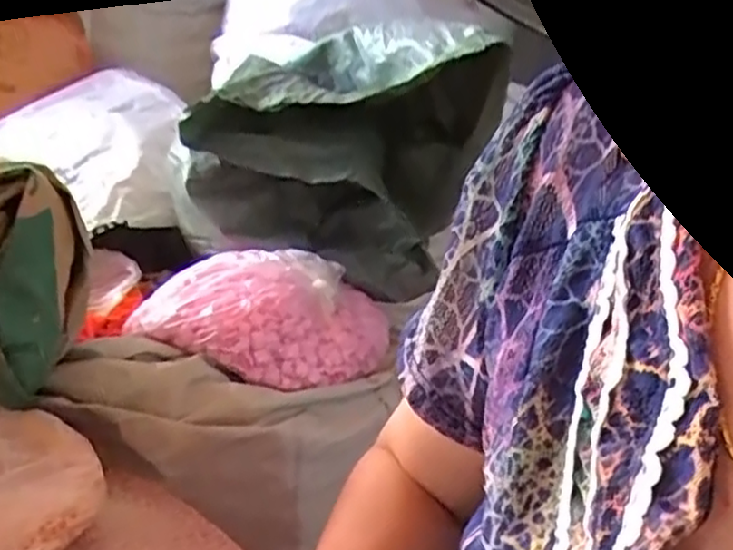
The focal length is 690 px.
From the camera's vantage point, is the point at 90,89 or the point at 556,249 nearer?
the point at 556,249

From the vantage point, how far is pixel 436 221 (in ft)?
2.941

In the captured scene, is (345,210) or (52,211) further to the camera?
(345,210)

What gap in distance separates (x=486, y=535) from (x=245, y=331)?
19.76 inches

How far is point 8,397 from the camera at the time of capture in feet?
2.043

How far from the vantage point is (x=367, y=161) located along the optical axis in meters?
0.900

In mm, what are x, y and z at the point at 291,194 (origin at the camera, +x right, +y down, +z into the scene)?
(-115, -123, 1058)

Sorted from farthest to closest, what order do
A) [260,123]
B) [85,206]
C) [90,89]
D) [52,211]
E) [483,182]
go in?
[90,89] → [85,206] → [260,123] → [52,211] → [483,182]

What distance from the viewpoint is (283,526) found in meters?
0.693

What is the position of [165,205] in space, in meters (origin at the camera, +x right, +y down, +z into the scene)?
(-0.334, -0.115, 1.147)

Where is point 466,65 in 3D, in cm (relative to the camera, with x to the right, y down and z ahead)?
(13.5, -28.2, 93.1)

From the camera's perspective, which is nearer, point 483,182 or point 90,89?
point 483,182

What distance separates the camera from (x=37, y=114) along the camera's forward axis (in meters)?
1.855

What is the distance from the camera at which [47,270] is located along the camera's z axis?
628 mm

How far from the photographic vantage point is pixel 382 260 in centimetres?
103.3

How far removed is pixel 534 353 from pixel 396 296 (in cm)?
79.2

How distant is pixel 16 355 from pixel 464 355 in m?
0.455

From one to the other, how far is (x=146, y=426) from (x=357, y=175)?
1.306 ft

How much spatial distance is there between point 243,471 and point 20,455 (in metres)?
0.220

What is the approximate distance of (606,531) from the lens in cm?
19.2

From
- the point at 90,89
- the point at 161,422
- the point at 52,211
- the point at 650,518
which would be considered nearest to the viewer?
the point at 650,518

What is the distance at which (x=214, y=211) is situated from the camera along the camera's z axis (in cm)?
95.7

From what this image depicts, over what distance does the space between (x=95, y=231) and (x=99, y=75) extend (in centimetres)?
74.6
